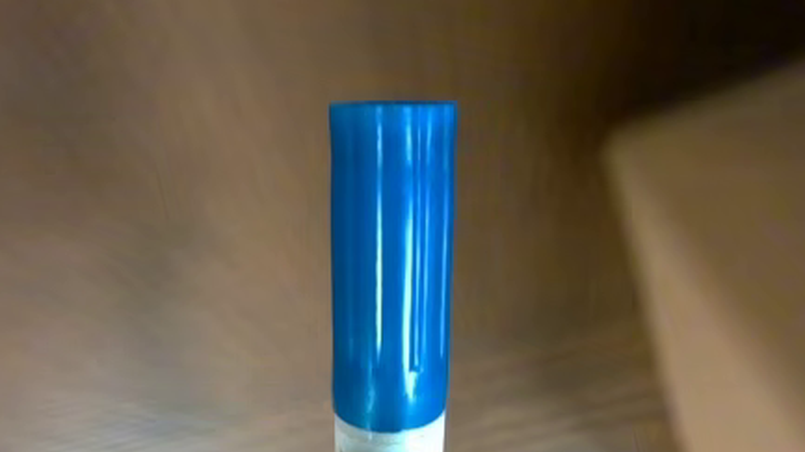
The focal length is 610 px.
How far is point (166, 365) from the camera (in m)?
0.17
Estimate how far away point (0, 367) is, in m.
0.17
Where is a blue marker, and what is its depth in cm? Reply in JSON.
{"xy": [391, 136], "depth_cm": 6.5}
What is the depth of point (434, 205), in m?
0.07
